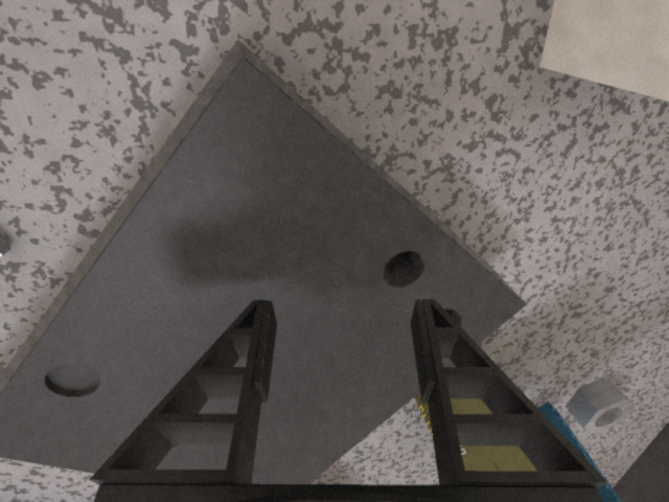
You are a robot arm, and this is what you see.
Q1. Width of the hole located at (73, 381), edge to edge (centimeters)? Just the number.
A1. 1.8

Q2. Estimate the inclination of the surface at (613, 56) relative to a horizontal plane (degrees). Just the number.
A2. 90

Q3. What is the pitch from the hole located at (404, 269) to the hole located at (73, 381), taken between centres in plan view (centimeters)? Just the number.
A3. 12.9

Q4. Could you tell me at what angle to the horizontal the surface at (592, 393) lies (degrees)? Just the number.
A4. 90

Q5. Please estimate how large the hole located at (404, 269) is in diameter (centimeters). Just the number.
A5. 1.7

